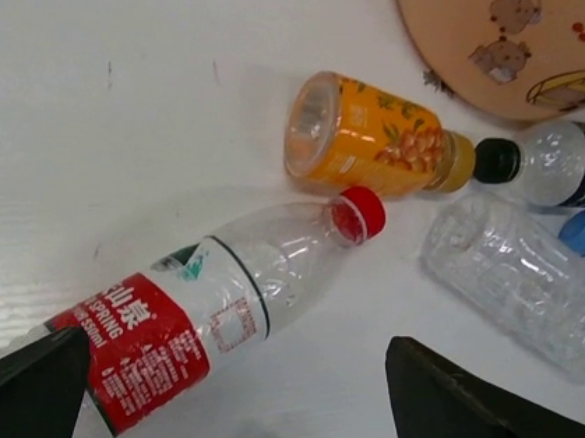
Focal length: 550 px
If I want a cropped picture showing the orange bottle at (x=355, y=133) without the smooth black cap at (x=497, y=165), should I cut from the right or left side?
Options: left | right
-> right
Is it accurate to tell a viewer of this photo that the smooth black cap at (x=497, y=165) sits on the left side of the orange bottle at (x=355, y=133)?
Options: no | yes
-> no
After flipping this image so left swaps with right, is the small bottle at (x=561, y=163) on the right or left?
Options: left | right
-> left
